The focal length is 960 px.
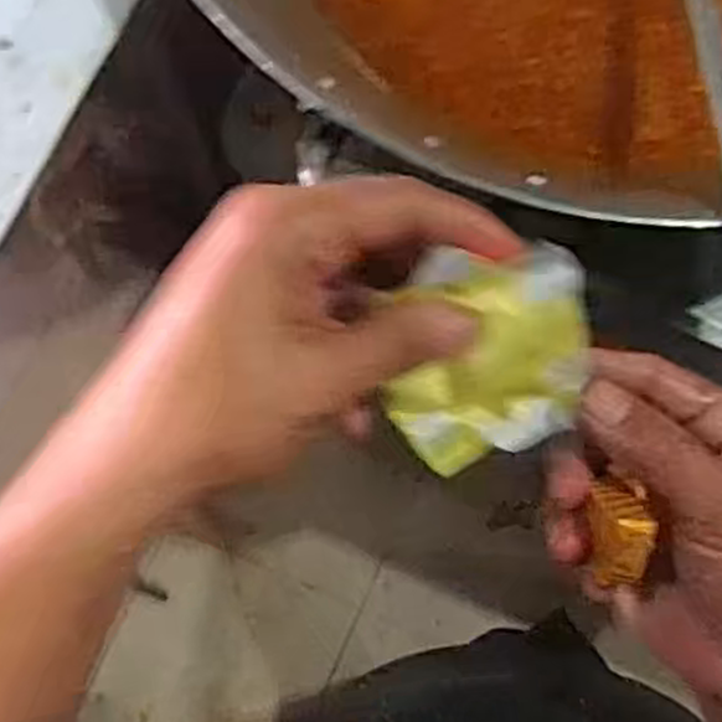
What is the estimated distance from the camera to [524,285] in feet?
0.96

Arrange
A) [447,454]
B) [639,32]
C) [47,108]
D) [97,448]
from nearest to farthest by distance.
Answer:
[97,448]
[447,454]
[47,108]
[639,32]

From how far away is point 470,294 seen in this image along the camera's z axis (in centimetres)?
29.8

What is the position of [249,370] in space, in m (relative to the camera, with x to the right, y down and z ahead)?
(-0.030, 0.003, 0.260)

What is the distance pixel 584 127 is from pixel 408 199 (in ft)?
1.16

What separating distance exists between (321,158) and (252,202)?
0.679ft

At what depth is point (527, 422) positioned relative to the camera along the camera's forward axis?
1.028 ft

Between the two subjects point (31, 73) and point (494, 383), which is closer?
point (494, 383)

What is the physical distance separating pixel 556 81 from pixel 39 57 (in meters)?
0.30

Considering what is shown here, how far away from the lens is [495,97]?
617 millimetres

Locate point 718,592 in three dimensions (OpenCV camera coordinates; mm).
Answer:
(111, 72, 287)

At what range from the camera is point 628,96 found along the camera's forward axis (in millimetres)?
591

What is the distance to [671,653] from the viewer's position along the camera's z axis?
12.10 inches

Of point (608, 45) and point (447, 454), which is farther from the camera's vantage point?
point (608, 45)

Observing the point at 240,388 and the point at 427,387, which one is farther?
the point at 427,387

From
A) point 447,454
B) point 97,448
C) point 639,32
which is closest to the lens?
point 97,448

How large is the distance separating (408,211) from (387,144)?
0.680 ft

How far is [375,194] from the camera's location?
269mm

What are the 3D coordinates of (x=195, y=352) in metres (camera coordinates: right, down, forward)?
(-0.044, -0.001, 0.258)

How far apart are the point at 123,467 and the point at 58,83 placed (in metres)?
0.34

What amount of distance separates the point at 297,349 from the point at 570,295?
0.284 ft

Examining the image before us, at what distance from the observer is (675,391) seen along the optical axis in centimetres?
31.7

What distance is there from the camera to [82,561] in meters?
0.27
